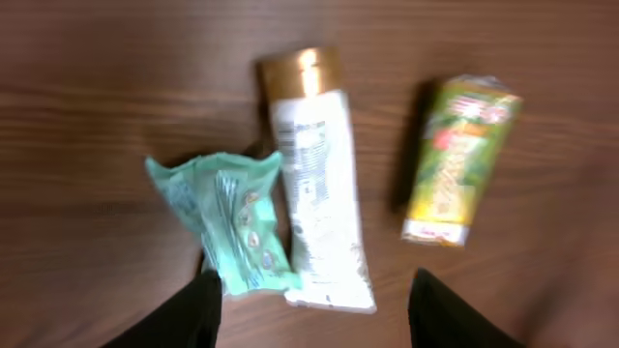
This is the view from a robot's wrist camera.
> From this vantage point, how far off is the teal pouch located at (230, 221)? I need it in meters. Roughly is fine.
0.18 meters
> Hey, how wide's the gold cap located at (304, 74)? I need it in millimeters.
26 millimeters
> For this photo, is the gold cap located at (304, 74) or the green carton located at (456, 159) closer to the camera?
the gold cap
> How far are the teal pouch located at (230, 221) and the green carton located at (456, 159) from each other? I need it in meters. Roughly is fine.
0.17 meters
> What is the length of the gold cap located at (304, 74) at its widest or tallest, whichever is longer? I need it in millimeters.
47 millimeters
